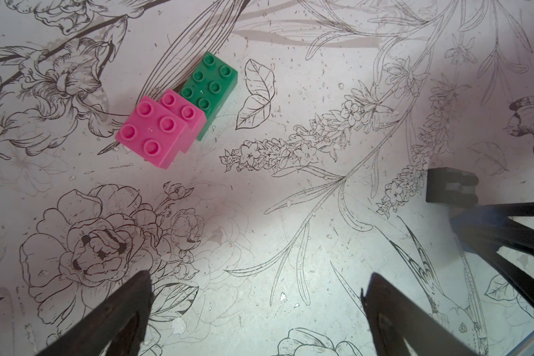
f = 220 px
Query: Looking down from my wrist, is the green brick near 211,83 off to my left? Return a boolean.
Result: true
Query: Say whether I should move up or down, in my camera's view, to point at the green brick near 211,83.
Result: up
Query: How far must I push the gripper forward so the fingertips line up with the green brick near 211,83?
Result: 12.4 centimeters
